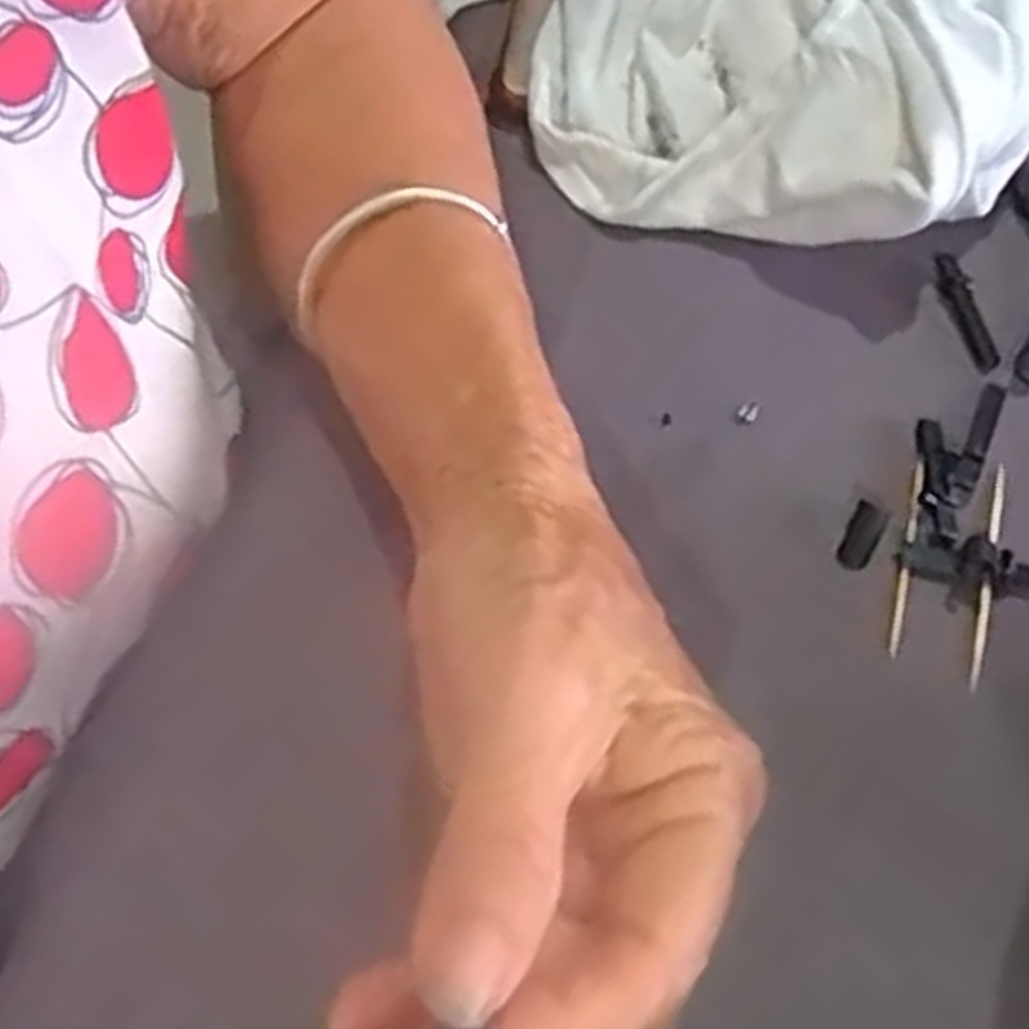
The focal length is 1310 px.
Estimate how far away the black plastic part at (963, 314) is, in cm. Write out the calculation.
Edges: (940, 254), (989, 375)
Real span ~ 3.6 cm
Span in pixels = sqrt((989 - 940)**2 + (375 - 254)**2) = 131 px
Distance = focal length * real span / span in pixels = 1310 * 3.6 / 131 = 36.0 cm
